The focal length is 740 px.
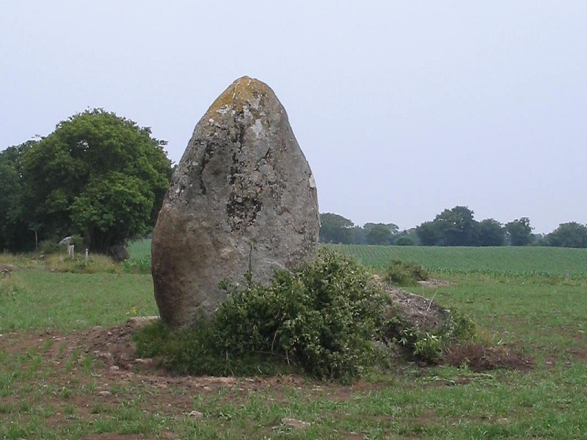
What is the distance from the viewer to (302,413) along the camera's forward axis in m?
7.25

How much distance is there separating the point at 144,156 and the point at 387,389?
40.9 m

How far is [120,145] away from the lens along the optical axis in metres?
46.2

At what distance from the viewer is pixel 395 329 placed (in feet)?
40.8

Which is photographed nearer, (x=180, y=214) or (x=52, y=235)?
(x=180, y=214)

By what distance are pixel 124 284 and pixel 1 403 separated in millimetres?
19485

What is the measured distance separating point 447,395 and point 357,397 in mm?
1029

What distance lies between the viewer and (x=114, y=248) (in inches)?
1907

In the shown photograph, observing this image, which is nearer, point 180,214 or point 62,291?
point 180,214

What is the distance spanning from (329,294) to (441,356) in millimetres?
2471

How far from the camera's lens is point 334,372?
10047 mm

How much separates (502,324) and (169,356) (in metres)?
9.13

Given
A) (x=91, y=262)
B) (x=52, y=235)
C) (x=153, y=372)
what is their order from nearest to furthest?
(x=153, y=372), (x=91, y=262), (x=52, y=235)

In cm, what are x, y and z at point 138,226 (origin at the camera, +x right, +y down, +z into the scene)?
(-958, 43, 4547)

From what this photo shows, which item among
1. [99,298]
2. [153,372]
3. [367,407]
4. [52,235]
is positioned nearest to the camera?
[367,407]

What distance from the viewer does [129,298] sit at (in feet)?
70.2

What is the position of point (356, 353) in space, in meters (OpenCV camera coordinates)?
(0.88, 1.85, 10.20)

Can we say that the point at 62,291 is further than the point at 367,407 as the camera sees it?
Yes

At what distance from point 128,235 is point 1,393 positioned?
4032 cm

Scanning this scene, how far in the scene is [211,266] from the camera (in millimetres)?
10578

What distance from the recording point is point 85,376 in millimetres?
9250

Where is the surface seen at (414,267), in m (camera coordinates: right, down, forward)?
(5.23, 2.05, 31.89)

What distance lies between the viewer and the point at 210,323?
412 inches
